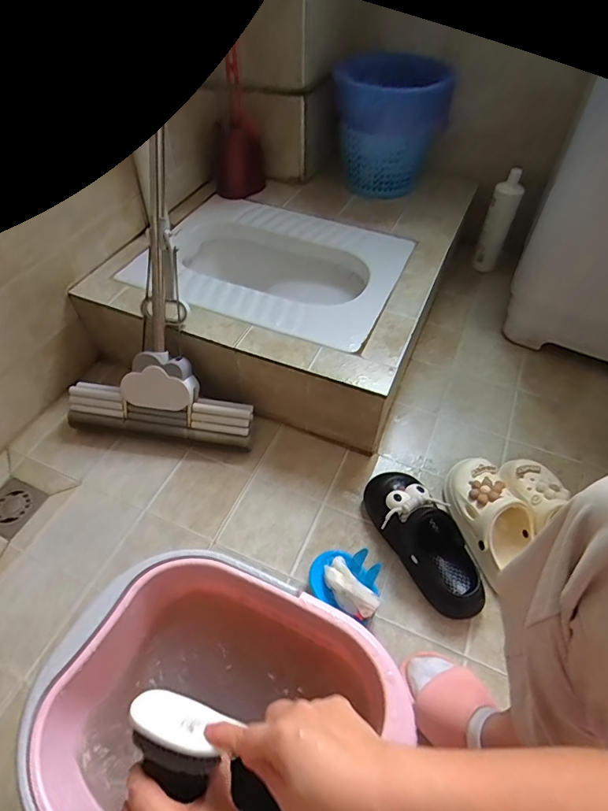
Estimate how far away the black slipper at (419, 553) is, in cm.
74.3
